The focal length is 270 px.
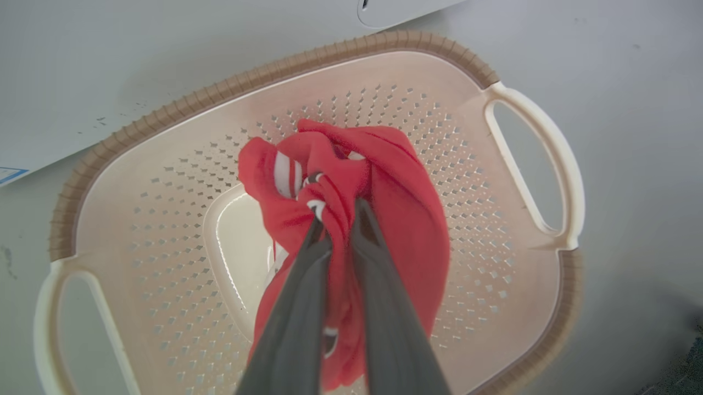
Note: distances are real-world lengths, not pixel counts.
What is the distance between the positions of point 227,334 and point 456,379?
19.2 cm

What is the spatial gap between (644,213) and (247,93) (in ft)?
1.608

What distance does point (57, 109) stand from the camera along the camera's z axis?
21.7 cm

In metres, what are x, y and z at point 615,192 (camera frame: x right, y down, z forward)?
(0.344, 0.001, 0.339)

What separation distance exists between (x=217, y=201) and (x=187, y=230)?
0.043 metres

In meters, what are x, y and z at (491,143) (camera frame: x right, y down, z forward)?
(0.116, -0.039, 0.221)

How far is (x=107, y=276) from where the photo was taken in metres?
0.162

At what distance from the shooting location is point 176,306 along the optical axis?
0.206m

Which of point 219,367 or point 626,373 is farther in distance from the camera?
point 626,373

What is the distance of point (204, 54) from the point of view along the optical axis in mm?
226

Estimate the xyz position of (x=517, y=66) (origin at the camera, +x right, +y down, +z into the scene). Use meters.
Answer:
(0.217, -0.162, 0.346)

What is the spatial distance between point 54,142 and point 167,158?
0.575ft

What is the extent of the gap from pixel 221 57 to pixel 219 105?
94 mm

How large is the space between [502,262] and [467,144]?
0.111 metres

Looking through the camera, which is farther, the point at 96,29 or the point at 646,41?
the point at 646,41

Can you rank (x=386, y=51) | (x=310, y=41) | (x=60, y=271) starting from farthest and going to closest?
(x=310, y=41) → (x=386, y=51) → (x=60, y=271)

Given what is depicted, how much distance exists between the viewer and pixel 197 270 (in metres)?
0.242

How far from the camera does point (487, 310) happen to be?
0.741ft

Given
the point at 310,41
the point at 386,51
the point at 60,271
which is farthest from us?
the point at 310,41

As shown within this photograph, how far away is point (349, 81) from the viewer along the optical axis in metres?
0.202

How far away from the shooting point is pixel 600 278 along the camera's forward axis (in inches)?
13.10

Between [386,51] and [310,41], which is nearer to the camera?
[386,51]

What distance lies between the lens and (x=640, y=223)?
33.8cm
